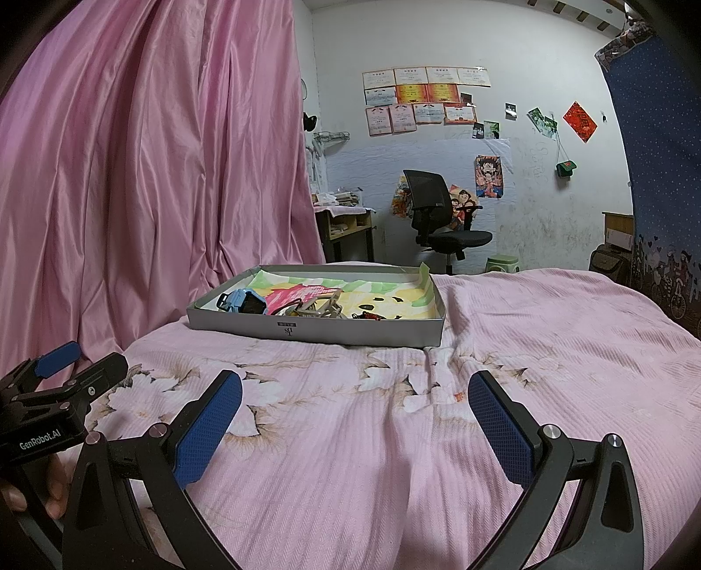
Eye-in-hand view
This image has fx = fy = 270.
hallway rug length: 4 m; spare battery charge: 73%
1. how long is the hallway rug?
it's 4 m long
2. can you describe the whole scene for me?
it's a bedroom seen from a bed with a pink floral cover, where a shallow grey box holds a few small items on a colorful lining. a shiny pink curtain hangs on the left and a dark blue patterned one on the right. at the back there's a black office chair, a desk, and a wall with rows of certificates and some pictures.
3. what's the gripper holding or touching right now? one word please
nothing
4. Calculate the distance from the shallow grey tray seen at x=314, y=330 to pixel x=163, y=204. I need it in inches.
22.2
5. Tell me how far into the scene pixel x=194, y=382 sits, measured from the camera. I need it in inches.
7.5
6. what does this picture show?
a gripper's open jaws over a pink floral bedspread, with a shallow grey box of small items on the bed and an office chair by the far wall.
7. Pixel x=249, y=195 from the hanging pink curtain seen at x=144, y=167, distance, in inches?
24.8
